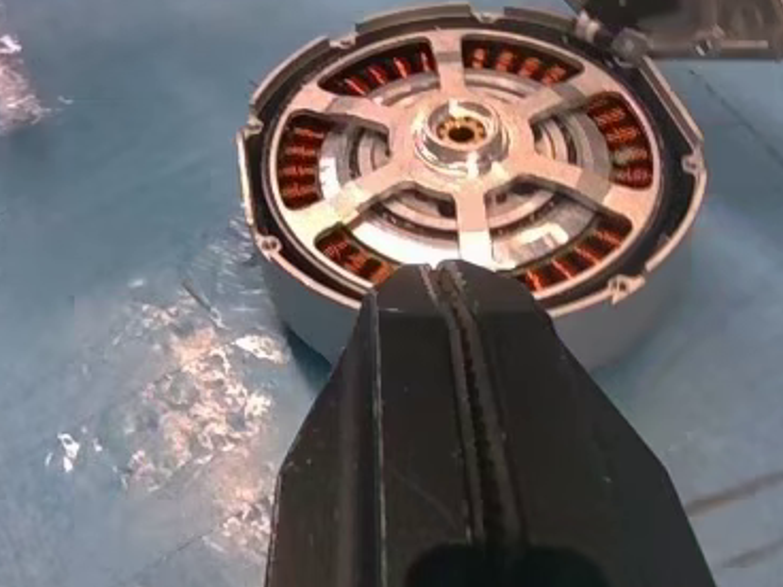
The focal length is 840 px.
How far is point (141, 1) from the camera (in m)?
0.278
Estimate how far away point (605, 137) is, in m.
0.179
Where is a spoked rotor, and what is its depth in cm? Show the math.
Pixel: (403, 156)
Endpoints: (240, 176), (706, 188)
Size in pixels = √((706 − 240)² + (188 − 176)²) = 466 px
Physical size ≈ 9.3 cm
Depth = focal length × physical size ÷ size in pixels = 840 × 9.3 ÷ 466 = 16.8 cm
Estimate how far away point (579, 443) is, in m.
0.067
